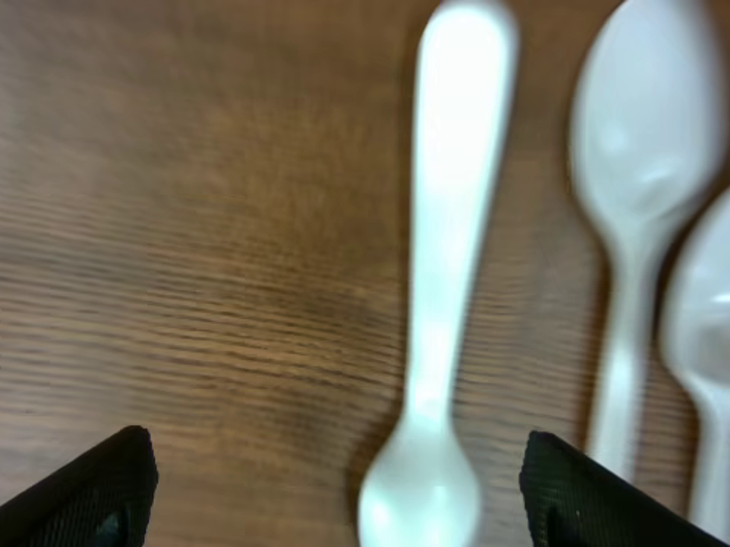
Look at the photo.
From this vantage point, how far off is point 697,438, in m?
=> 0.150
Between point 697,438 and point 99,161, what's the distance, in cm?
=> 18.2
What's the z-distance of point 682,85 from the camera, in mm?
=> 127
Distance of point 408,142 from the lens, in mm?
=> 123
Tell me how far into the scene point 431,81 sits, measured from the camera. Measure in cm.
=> 11.9
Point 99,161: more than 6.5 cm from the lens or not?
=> yes
